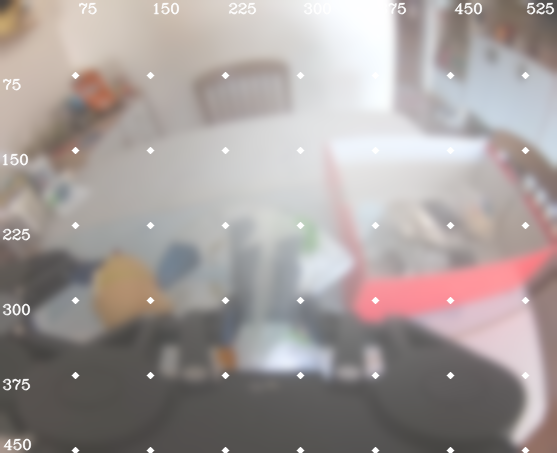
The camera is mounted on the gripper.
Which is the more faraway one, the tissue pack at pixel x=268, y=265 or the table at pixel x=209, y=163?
The table
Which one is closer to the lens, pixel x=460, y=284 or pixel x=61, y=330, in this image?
Pixel x=460, y=284
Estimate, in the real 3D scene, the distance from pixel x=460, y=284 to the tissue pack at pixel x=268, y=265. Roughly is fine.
8 inches
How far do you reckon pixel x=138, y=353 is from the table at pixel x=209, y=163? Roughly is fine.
20 inches
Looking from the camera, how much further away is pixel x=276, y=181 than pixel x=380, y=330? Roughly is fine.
14 inches
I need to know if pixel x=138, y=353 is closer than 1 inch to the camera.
No
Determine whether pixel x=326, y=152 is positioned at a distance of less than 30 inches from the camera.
Yes
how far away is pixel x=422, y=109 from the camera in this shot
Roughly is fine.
82 inches
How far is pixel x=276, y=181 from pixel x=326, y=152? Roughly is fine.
6 inches
